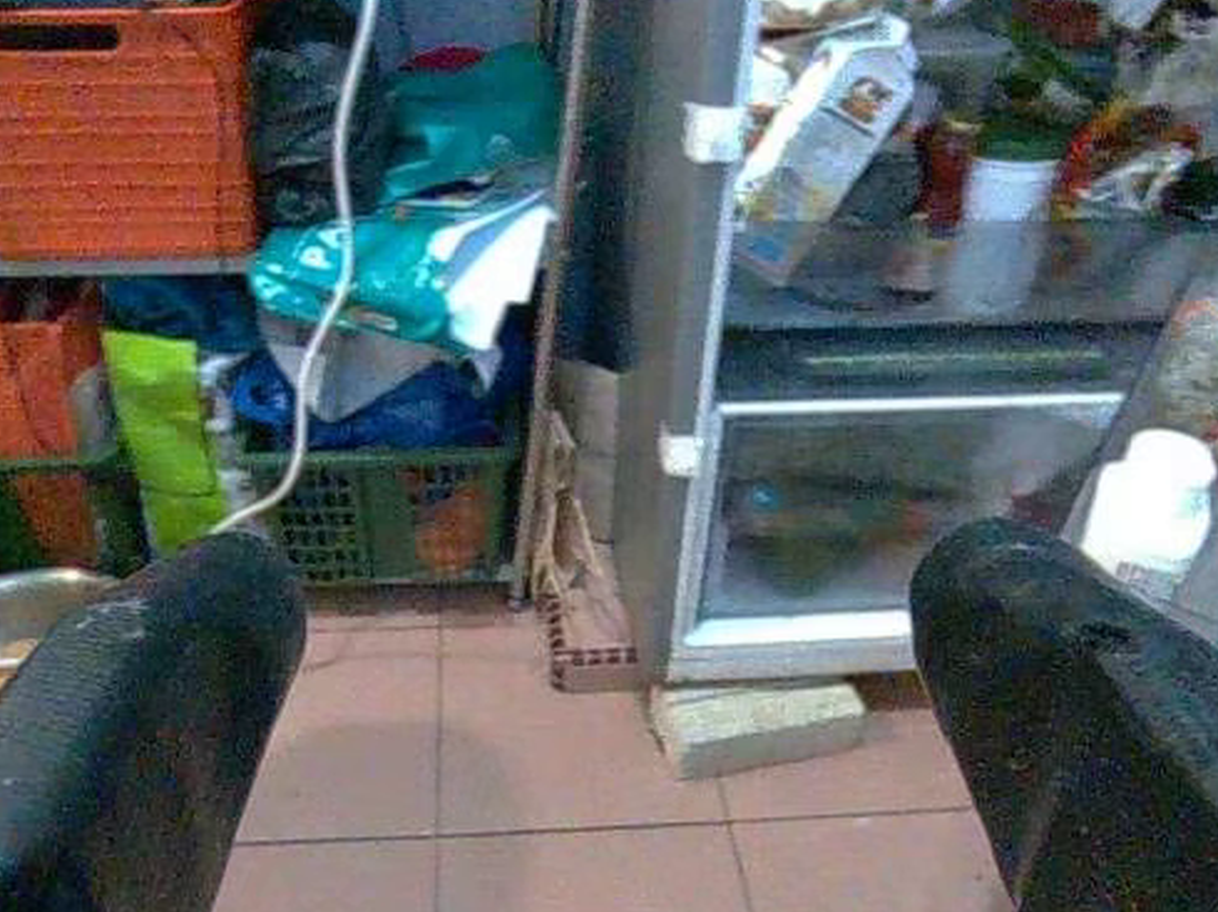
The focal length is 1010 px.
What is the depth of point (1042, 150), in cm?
83.7
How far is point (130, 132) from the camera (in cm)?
78.1
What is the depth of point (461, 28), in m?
1.102
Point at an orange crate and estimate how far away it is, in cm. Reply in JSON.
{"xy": [90, 127], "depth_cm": 77.7}
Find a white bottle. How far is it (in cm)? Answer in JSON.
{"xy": [1144, 545], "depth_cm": 59.3}
